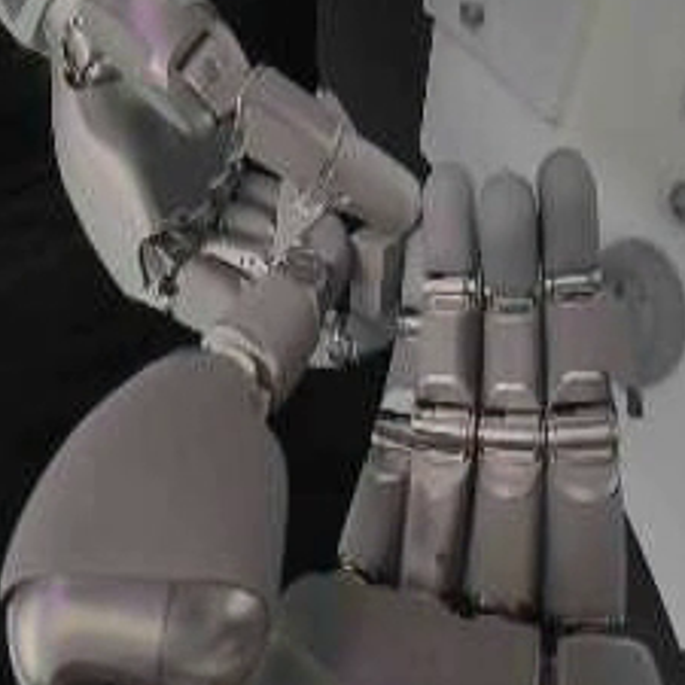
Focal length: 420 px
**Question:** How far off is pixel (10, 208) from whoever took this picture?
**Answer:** 42.8 inches

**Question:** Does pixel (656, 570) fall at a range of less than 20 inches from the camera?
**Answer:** Yes

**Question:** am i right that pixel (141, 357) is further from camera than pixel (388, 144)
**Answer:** Yes

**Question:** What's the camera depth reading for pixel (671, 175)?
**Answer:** 5.7 inches

